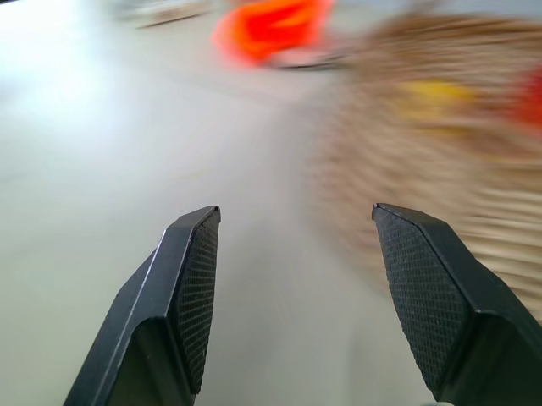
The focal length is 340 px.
What distance is the surface at [378, 223] from the camera at in cm? A rough figure will do.
10

Please report the distance between the lens and the surface at [400, 211]. (in cm) A rough figure will do.
9

Q: distance between the surface at [432, 323] and the surface at [400, 211] in cm? A rough figure will do.
3

Judging from the image, how far is the surface at [390, 227] from the surface at [168, 258] in cm? A rough figure will do.
6

Can you estimate how far the surface at [188, 372] is from the surface at [378, 214] in cm? A rough figure will do.
7

In this picture, how far from the camera is the surface at [188, 372] in cm? A rough figure will do.
6

